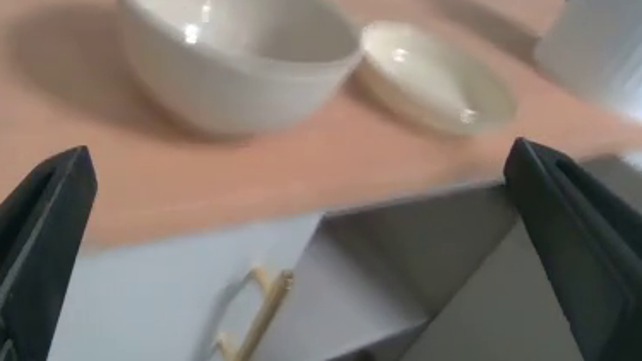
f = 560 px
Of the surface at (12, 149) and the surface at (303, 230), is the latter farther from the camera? Yes.
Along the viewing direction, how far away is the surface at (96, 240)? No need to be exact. About 241 mm from the camera.
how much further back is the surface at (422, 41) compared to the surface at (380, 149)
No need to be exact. Close to 132 mm.
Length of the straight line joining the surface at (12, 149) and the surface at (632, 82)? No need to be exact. It's about 567 mm.
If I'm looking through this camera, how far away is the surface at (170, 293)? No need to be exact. Roughly 341 mm.
